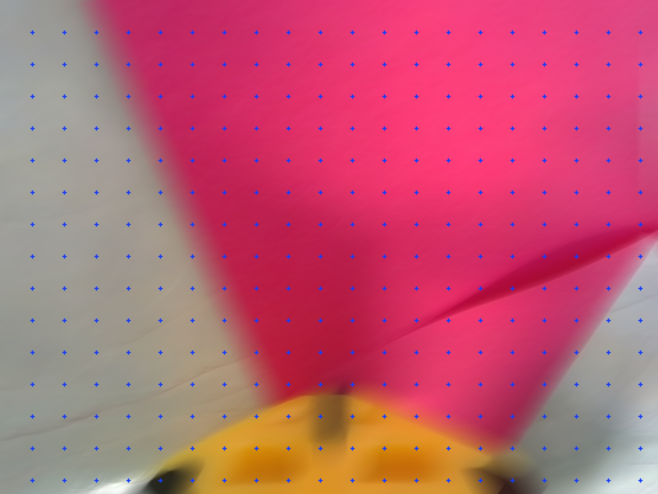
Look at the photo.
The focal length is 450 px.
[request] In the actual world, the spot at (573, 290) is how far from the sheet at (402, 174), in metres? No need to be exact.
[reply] It's about 0.06 meters.
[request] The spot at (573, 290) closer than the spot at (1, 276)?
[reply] no
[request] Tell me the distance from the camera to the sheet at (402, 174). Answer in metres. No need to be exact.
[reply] 0.08 meters.
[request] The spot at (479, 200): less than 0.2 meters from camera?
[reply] yes
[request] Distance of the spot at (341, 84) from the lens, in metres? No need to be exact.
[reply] Roughly 0.07 meters from the viewpoint.
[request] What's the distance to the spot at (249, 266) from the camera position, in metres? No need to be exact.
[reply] About 0.07 meters from the camera.
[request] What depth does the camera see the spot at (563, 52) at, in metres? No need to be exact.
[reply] The camera is 0.08 meters from the spot at (563, 52).
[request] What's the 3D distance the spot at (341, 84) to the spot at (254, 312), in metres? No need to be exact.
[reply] Roughly 0.04 meters in a straight line.
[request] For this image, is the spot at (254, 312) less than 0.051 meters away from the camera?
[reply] no
